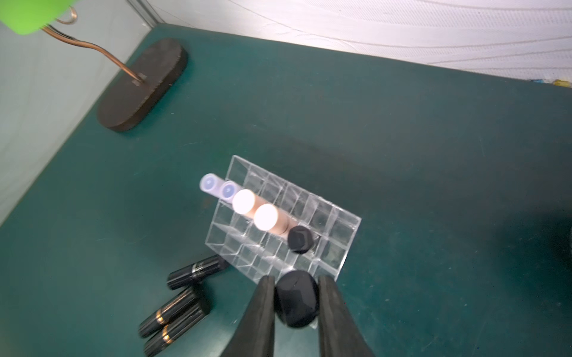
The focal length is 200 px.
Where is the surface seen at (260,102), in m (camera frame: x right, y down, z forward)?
(-0.054, -0.113, 0.340)

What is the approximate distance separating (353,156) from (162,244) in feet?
0.97

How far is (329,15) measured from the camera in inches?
12.27

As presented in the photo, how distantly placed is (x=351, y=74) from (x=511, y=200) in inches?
9.52

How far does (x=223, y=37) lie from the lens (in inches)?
16.94

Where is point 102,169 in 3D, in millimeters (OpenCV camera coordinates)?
(-360, -7, 380)

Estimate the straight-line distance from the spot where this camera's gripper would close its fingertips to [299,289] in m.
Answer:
0.02

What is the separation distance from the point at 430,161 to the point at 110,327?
459 millimetres

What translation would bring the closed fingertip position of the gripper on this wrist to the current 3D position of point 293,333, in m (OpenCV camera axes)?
(0.000, 0.109, 0.120)

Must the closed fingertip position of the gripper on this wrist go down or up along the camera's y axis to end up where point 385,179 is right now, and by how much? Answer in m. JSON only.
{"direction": "up", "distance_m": 0.044}

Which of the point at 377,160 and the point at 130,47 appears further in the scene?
the point at 130,47

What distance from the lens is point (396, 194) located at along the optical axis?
23.7 cm

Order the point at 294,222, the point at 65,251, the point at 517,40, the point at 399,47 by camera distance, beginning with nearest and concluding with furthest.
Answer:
the point at 294,222
the point at 517,40
the point at 399,47
the point at 65,251

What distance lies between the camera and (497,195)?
0.696 feet

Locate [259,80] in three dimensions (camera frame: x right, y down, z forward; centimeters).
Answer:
(-5.9, -15.6, 35.9)

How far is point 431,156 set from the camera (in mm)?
242

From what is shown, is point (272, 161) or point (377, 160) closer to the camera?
point (377, 160)

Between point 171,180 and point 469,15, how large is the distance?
45.7 centimetres

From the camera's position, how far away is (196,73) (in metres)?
0.41

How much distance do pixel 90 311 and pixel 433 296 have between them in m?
0.44

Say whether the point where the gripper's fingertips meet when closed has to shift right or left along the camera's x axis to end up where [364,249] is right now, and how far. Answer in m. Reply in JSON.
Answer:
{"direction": "right", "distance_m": 0.081}

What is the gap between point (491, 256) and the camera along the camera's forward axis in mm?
196

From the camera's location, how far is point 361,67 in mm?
314

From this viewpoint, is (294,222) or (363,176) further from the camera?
(363,176)

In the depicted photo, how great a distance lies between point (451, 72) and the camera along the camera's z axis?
272mm

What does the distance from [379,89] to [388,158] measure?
103mm

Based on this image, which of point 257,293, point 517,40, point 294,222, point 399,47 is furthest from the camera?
point 399,47
